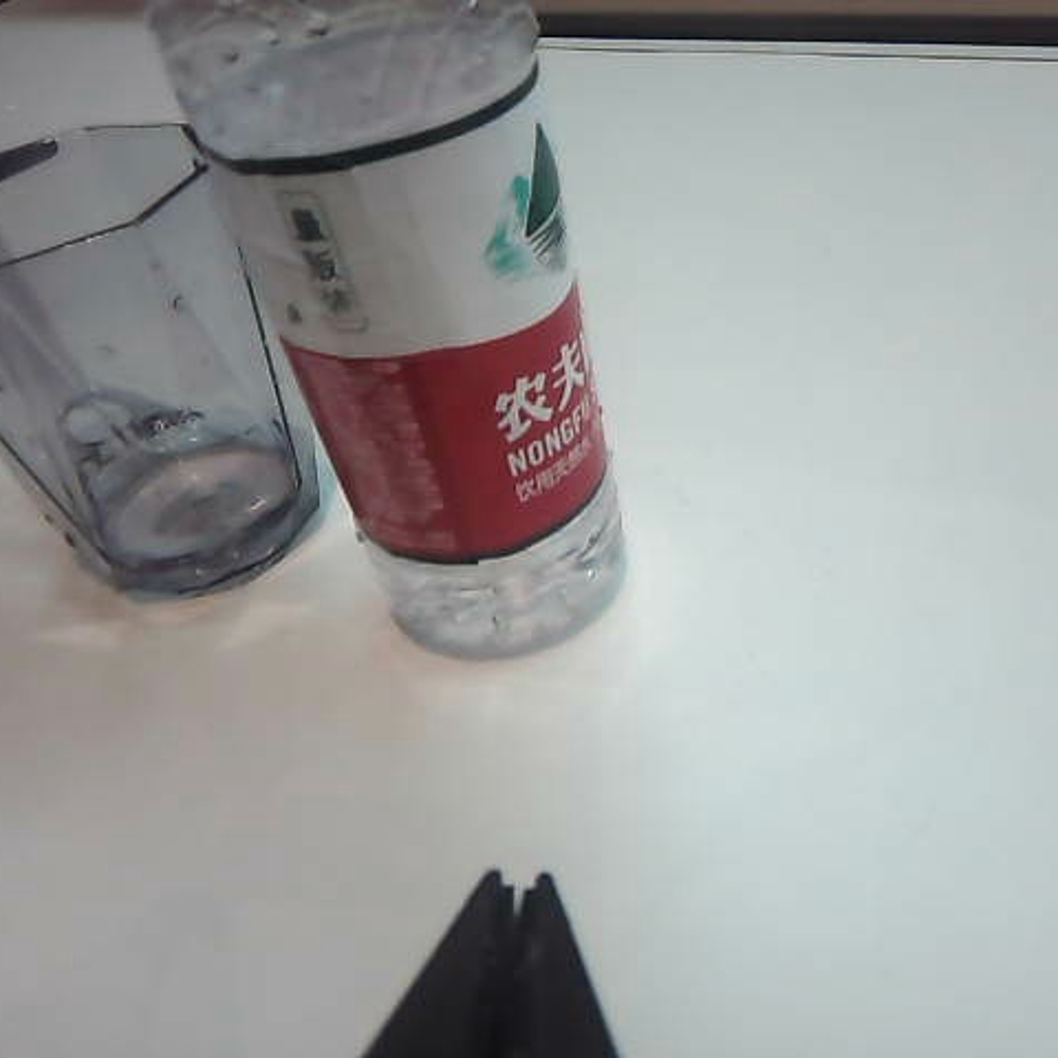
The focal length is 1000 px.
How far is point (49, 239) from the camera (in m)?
0.258
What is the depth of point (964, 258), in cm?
35.6
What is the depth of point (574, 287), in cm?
20.3
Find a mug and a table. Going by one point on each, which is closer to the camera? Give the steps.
Mug: at (106, 353), depth ≈ 21.9 cm
Table: at (953, 552), depth ≈ 25.0 cm
Comparison: 21.9 < 25.0
Closer: mug
